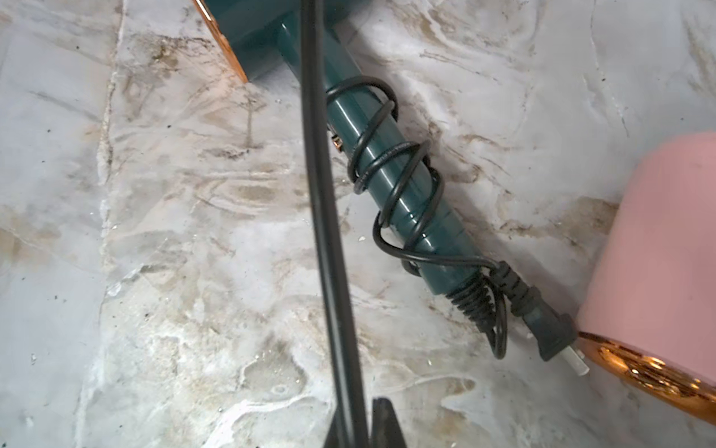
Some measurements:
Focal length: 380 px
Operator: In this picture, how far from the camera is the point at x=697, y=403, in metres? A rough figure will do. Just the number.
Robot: 0.17
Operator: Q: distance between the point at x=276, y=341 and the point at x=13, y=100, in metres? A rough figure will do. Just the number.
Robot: 0.24
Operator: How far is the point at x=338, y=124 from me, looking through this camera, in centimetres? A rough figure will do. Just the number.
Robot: 20
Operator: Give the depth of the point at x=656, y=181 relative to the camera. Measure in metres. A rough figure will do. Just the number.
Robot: 0.18
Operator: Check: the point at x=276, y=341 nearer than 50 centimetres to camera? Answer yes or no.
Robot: Yes
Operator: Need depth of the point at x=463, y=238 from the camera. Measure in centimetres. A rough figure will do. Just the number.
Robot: 20
